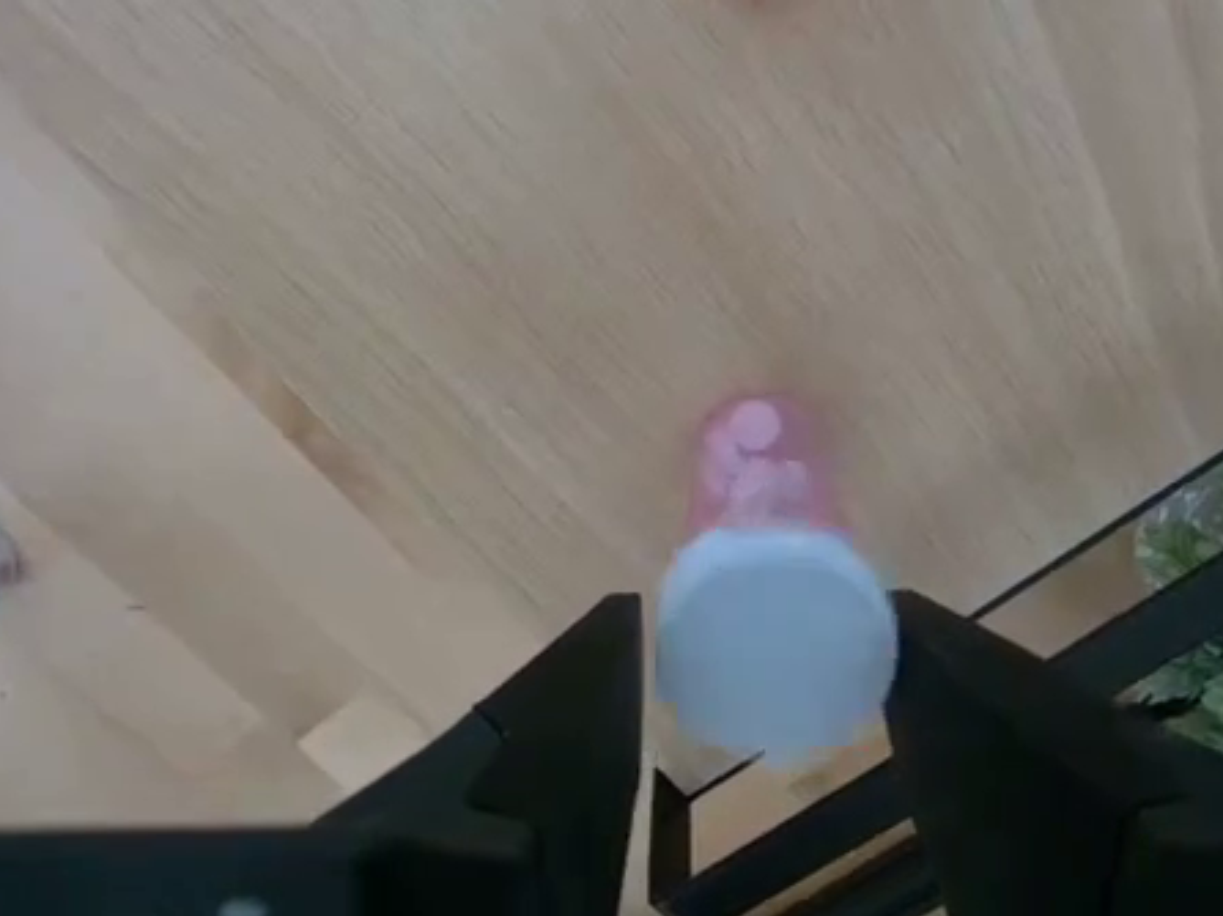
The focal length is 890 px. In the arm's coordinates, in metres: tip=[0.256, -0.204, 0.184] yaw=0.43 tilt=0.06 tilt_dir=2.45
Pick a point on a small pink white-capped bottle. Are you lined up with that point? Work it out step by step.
Small pink white-capped bottle: pixel (766, 610)
Spot straight below the gripper: (761, 644)
Error right in the picture: about 0.000 m
Error up in the picture: about 0.011 m
Picture right, in the arm's axes = (cos(yaw), sin(yaw)) = (cos(0.43), sin(0.43)) = (0.909, 0.417)
Picture up, in the arm's axes = (-sin(yaw), cos(yaw)) = (-0.417, 0.909)
Move = error right * picture right + error up * picture up = 0.000 * (0.909, 0.417) + 0.011 * (-0.417, 0.909) = (-0.005, 0.010) m
New position = tip + move = (0.256, -0.204) + (-0.005, 0.010) = (0.251, -0.194) m
Distance to move = sqrt((-0.005)^2 + 0.010^2) = 0.011 m
Lined up (within 0.02 m)? 0.011 < 0.02, so yes
